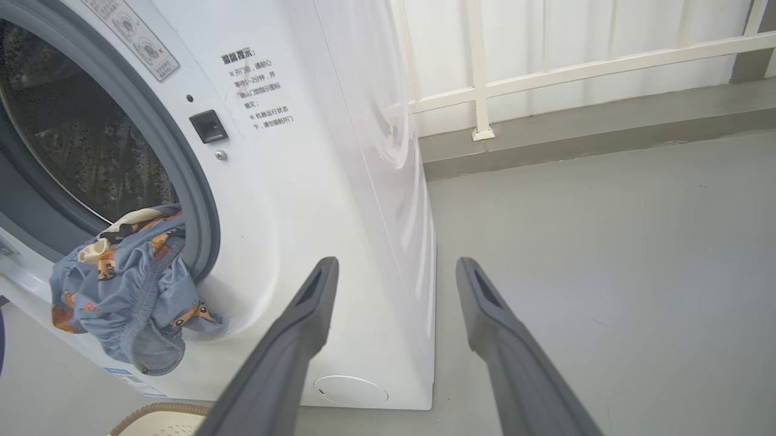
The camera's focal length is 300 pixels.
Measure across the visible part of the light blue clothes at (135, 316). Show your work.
True size ≈ 17.1 cm
Opposite edges: (103, 231), (158, 375)
Size in pixels = √((158 − 103)² + (375 − 231)²) = 154 px
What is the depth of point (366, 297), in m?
0.276
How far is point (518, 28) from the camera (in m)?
0.812
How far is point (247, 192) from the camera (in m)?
0.244
